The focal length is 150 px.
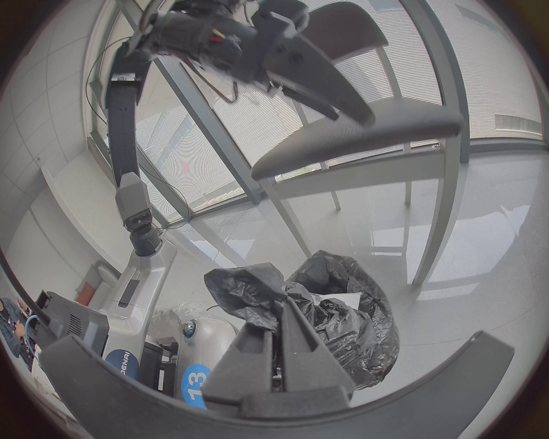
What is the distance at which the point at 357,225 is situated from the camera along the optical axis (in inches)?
22.90

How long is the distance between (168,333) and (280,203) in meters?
0.510

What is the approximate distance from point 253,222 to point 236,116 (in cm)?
79.2

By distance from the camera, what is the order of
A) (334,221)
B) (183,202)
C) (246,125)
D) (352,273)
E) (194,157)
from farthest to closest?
(183,202)
(194,157)
(246,125)
(334,221)
(352,273)

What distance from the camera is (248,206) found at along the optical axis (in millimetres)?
1307

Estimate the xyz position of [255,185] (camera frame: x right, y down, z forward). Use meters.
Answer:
(-0.146, -0.288, 1.237)

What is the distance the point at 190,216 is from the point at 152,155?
1009 mm

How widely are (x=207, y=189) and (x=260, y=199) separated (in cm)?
70.7

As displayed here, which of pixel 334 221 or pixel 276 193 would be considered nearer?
pixel 276 193

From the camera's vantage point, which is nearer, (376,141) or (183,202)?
(376,141)

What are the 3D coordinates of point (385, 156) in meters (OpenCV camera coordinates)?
(0.150, -0.084, 0.157)

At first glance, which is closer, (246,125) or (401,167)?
(401,167)

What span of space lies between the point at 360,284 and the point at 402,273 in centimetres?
31.1

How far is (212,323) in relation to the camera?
0.978 feet

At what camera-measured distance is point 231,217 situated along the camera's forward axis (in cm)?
132.1

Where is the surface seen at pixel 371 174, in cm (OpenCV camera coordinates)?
(14.7, -6.8, 18.8)

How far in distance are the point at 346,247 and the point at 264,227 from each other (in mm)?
526

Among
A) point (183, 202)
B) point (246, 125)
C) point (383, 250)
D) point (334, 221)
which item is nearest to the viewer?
point (383, 250)

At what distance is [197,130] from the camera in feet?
3.426

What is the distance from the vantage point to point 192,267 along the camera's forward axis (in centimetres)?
103.7

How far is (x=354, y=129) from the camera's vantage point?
0.166 m

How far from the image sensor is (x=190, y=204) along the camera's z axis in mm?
1891

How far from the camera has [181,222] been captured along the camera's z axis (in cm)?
226.4
